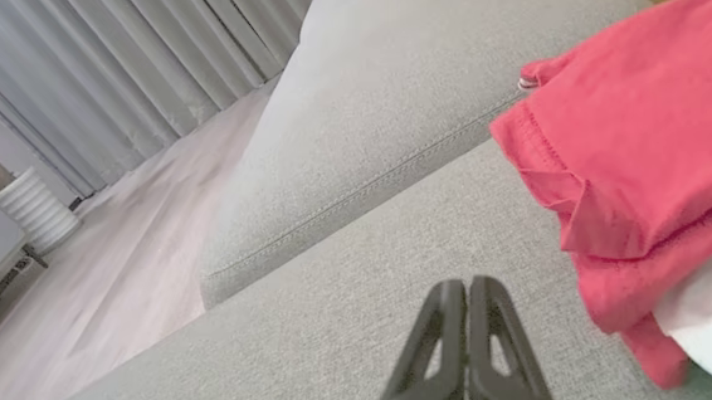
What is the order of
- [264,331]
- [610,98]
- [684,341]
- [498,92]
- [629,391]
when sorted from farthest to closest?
[498,92] → [264,331] → [610,98] → [629,391] → [684,341]

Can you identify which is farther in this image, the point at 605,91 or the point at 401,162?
the point at 401,162

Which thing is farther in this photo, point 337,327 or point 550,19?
point 550,19

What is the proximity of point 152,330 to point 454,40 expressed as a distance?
47.87 inches

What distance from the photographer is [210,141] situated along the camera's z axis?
10.539 ft

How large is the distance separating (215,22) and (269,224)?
3213 mm

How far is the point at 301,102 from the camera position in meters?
0.85

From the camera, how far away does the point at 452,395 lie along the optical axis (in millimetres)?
77

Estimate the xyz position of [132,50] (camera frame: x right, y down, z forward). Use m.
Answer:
(-1.198, -0.807, 3.696)

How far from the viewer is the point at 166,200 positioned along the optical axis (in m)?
2.74

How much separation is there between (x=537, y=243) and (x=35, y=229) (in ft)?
11.10

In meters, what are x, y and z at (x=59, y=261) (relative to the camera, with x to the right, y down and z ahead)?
(-1.313, 0.282, 3.010)

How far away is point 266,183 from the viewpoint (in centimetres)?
69.2

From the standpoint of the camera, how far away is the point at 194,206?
2355 millimetres

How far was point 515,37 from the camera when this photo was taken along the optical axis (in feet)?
1.98

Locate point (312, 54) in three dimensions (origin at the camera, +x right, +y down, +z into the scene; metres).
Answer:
(-0.072, -0.254, 1.140)

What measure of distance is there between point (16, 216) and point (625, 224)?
3459 millimetres

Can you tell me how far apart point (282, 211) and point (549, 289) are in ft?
1.40

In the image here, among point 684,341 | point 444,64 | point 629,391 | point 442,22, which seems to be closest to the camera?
point 684,341

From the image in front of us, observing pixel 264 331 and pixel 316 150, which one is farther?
pixel 316 150

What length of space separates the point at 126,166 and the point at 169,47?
776 millimetres

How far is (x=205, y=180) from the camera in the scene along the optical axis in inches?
102.18

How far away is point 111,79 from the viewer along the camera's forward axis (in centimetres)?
376.3
